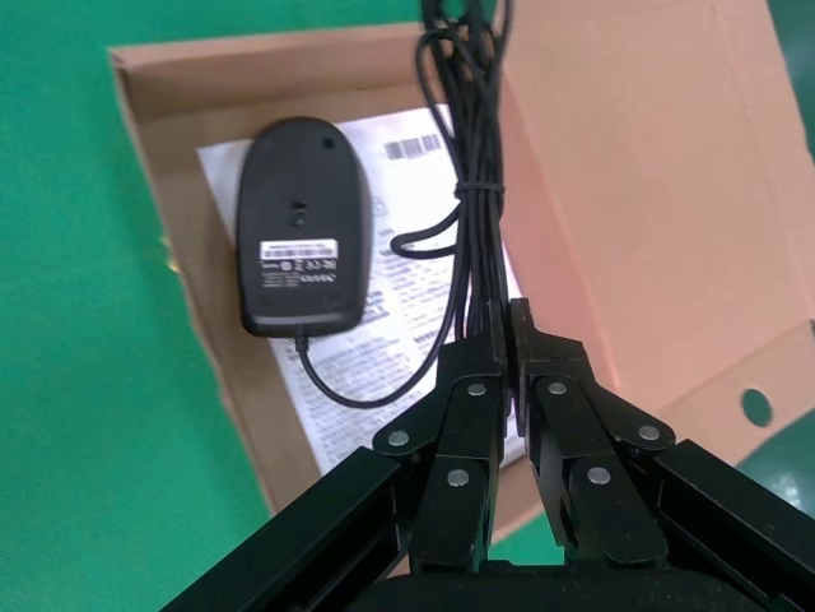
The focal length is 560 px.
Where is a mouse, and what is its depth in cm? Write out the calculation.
Pixel: (302, 230)
Opposite edges: (304, 117), (304, 337)
Size in the image = 337 − 117 = 220 px
Real size ≈ 10.7 cm
Depth = focal length × real size / size in the image = 560 × 10.7 / 220 = 27.2 cm
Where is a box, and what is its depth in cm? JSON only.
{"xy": [182, 64], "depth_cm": 22.5}
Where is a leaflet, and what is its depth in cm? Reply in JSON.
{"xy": [418, 140], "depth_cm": 32.6}
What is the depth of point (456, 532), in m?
0.08
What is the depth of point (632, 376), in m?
0.31
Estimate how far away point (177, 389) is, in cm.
25.0
